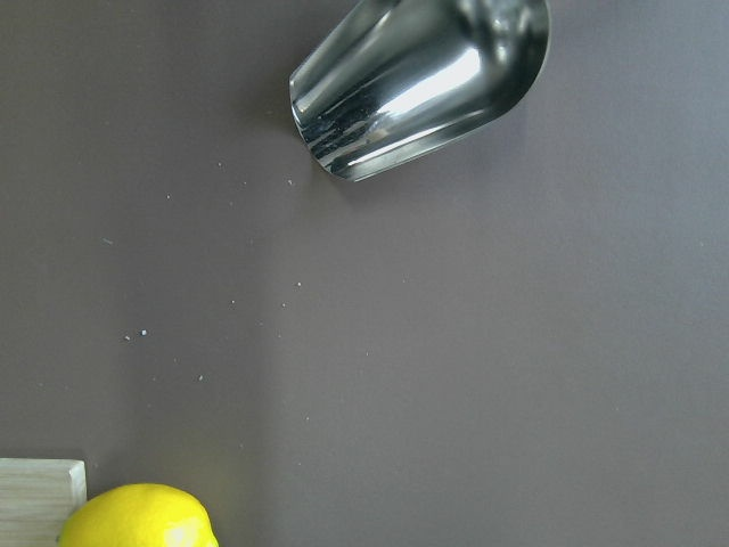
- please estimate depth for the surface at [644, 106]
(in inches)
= 12.6
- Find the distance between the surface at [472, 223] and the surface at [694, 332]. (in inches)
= 6.3
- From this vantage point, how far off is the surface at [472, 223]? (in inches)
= 12.9
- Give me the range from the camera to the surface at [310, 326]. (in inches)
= 13.2
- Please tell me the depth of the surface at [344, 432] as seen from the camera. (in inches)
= 13.5
